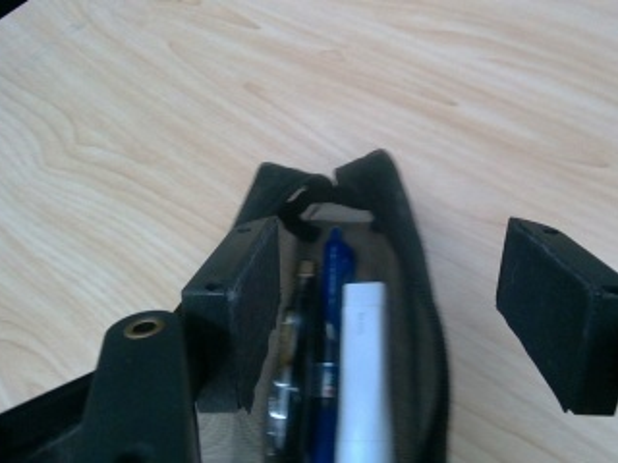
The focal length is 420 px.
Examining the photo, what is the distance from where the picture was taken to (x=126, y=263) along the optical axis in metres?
0.260

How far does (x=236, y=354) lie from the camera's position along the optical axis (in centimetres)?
7.5

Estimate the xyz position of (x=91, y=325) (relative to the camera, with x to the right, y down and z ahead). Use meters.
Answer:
(-0.120, 0.052, 0.245)

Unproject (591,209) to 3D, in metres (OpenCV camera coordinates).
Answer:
(0.157, -0.012, 0.218)

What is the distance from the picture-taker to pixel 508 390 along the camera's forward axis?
186 millimetres

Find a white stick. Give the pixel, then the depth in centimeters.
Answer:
(365, 377), 17.8 centimeters

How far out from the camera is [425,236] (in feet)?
0.755

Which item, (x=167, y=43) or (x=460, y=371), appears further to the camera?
(x=167, y=43)

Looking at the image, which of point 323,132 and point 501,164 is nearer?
point 501,164

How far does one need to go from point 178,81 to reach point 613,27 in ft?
1.049

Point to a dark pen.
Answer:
(292, 371)

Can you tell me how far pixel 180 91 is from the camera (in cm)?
32.5

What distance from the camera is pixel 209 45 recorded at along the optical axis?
344 millimetres

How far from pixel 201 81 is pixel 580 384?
1.044ft

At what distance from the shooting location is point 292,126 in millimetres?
287

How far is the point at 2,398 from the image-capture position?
0.235m

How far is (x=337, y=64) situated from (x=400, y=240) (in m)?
0.190

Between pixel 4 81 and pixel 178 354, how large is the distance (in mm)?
407

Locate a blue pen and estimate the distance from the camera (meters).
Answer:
(331, 319), 0.203 meters

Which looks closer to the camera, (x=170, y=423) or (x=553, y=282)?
(x=170, y=423)
